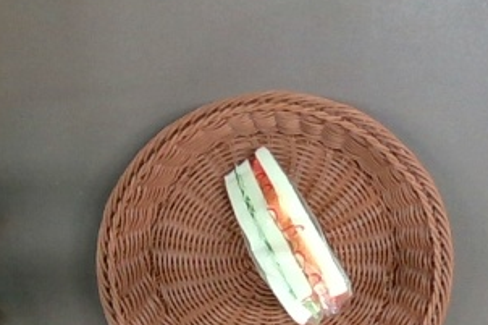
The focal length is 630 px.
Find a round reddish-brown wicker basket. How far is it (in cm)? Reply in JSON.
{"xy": [173, 306], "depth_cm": 56.7}
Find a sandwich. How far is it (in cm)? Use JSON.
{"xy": [286, 238], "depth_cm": 47.0}
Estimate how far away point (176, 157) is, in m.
0.52
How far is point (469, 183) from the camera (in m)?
0.56
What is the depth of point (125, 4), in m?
0.54
